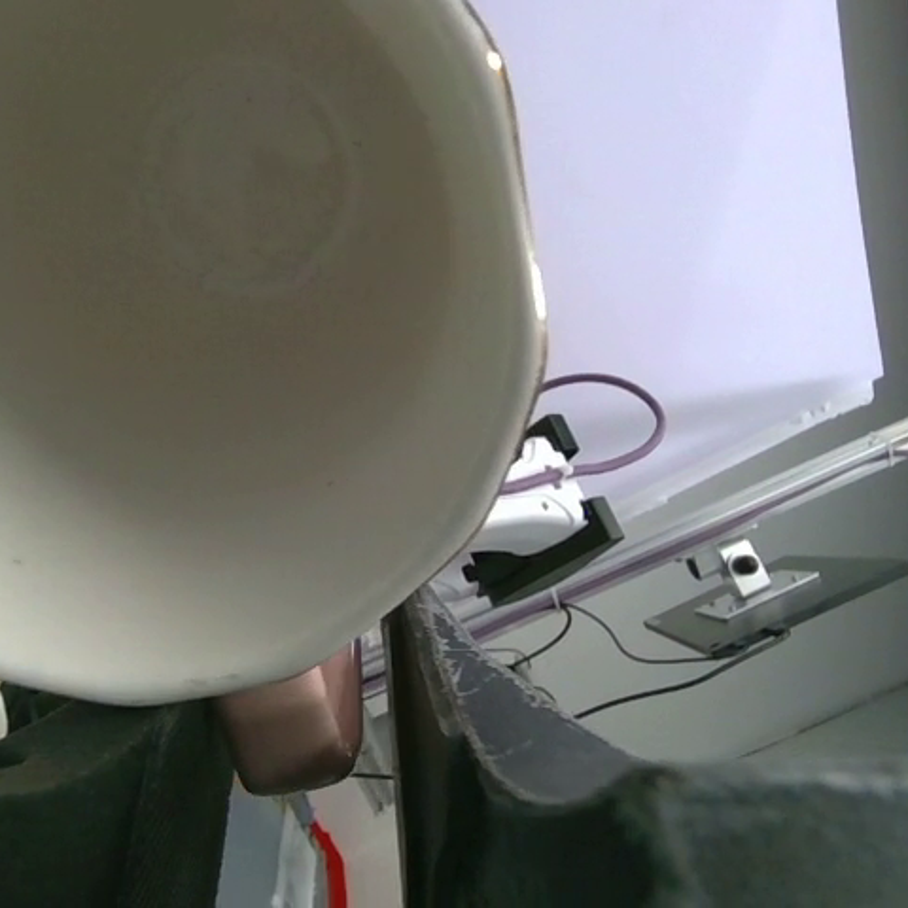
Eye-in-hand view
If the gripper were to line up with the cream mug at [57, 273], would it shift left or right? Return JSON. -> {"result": "left"}
